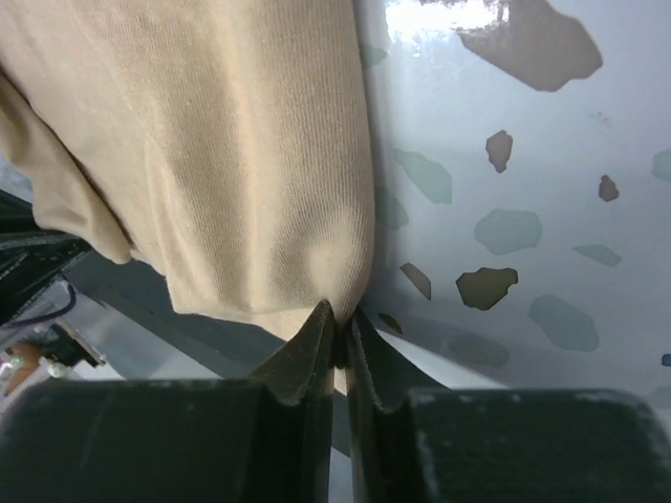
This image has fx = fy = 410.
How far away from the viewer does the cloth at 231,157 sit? 11.8cm
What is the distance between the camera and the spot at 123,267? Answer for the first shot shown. 29.2cm
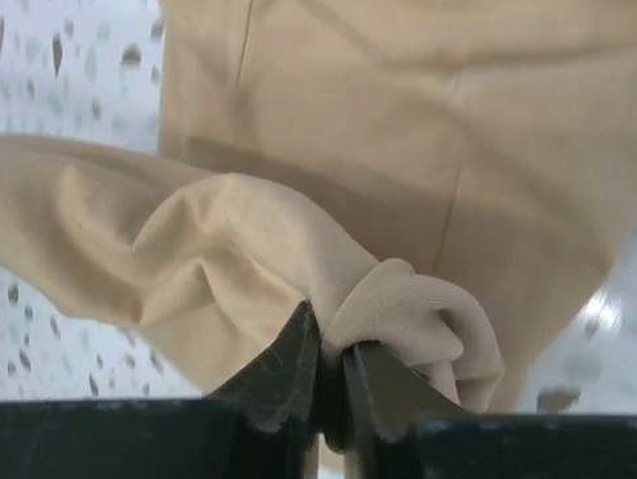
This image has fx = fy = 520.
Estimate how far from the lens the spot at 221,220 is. 16.2cm
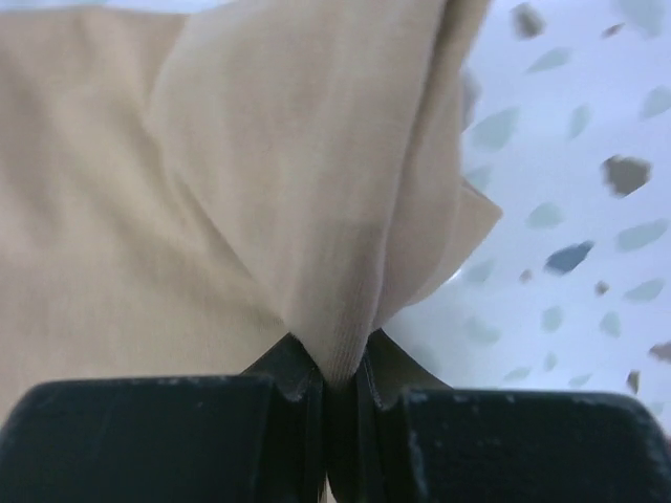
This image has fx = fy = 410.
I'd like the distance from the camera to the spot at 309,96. 12.8cm
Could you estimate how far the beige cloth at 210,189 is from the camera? 14.2cm
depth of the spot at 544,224 16.9cm
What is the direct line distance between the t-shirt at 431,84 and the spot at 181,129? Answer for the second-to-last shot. 15.0cm
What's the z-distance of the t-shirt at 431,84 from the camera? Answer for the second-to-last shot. 21.7cm
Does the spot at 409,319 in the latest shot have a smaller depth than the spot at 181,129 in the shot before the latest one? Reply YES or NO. YES
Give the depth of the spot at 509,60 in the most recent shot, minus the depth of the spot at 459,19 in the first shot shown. 8.1cm
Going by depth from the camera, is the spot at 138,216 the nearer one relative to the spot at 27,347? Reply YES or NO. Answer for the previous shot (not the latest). YES
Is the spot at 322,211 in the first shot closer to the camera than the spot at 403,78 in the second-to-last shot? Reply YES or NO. YES
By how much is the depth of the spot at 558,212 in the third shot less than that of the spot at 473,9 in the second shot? 3.9cm
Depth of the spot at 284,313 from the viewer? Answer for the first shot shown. 16.2cm
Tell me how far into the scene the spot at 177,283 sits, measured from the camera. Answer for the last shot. 15.4cm
